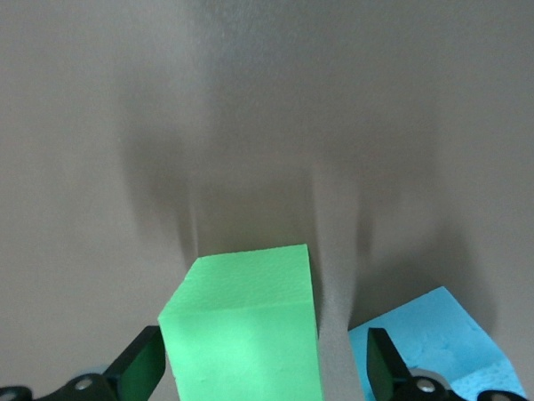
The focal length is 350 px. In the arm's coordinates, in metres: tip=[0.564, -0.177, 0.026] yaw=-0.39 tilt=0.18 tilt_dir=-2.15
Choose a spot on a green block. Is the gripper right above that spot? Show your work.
Green block: pixel (237, 322)
Where the gripper would land: (265, 347)
Error right in the picture ≈ -0.006 m
Error up in the picture ≈ 0.031 m
Picture right, in the arm's axes = (cos(yaw), sin(yaw)) = (cos(-0.39), sin(-0.39)) = (0.925, -0.380)
Picture up, in the arm's axes = (-sin(yaw), cos(yaw)) = (0.380, 0.925)
Move = error right × picture right + error up × picture up = -0.006 × (0.925, -0.380) + 0.031 × (0.380, 0.925) = (0.006, 0.031) m
New position = tip + move = (0.564, -0.177) + (0.006, 0.031) = (0.570, -0.146) m
Length of the move = √(0.006² + 0.031²) = 0.032 m
Lined up (within 0.02 m)? 0.032 ≥ 0.02, so no
